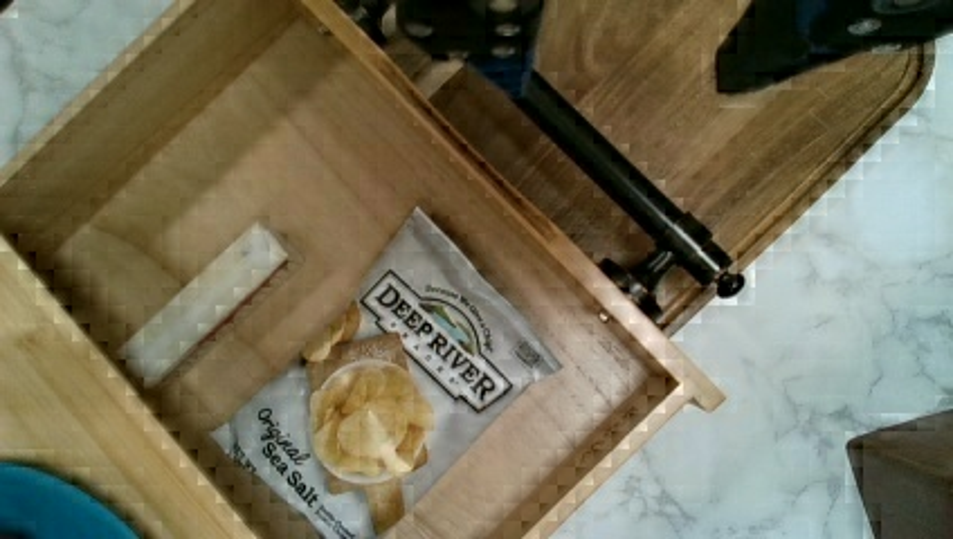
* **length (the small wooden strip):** 11.6 cm
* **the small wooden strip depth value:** 42.1 cm
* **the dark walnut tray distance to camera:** 45.0 cm
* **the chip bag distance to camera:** 40.5 cm
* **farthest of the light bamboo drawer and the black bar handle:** The light bamboo drawer
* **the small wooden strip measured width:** 3.1 cm
